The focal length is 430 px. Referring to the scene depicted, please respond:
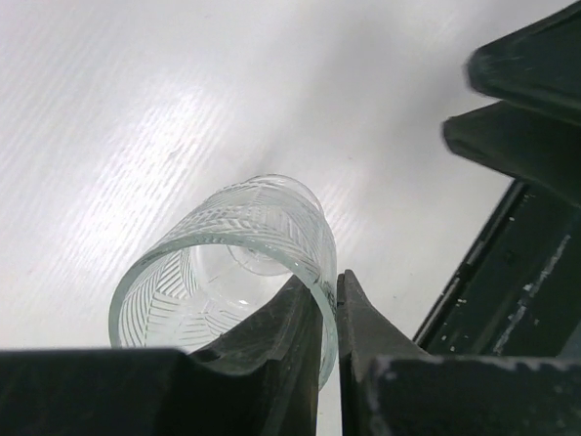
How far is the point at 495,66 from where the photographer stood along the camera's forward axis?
0.406 ft

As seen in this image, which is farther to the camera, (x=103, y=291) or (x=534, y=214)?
(x=534, y=214)

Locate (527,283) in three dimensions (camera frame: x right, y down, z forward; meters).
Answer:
(0.220, 0.060, 0.368)

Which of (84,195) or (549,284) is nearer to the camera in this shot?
(84,195)

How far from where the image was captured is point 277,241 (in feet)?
0.43

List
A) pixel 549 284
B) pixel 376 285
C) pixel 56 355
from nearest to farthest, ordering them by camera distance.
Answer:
pixel 56 355
pixel 376 285
pixel 549 284

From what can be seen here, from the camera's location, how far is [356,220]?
33.4cm

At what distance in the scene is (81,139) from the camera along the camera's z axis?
0.30 meters

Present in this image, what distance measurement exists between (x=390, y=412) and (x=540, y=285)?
41.3 centimetres

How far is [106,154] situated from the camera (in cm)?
30.0

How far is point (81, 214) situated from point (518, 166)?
27.1cm

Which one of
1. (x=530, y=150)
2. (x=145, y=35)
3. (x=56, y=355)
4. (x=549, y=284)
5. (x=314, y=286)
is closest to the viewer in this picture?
(x=56, y=355)

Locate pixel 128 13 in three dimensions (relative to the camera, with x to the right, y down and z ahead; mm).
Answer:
(-103, -132, 289)

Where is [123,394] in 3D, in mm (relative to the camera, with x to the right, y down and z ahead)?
(-12, 13, 33)

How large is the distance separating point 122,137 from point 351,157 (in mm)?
161

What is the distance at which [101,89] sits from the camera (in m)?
0.29

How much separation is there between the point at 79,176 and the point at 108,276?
0.07 m

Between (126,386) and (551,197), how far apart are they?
16.23 inches

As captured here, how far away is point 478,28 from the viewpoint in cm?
32.8

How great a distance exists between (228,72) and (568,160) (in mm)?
225

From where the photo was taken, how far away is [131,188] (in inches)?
12.01

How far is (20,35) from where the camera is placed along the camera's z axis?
0.28m

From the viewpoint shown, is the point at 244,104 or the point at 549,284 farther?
the point at 549,284
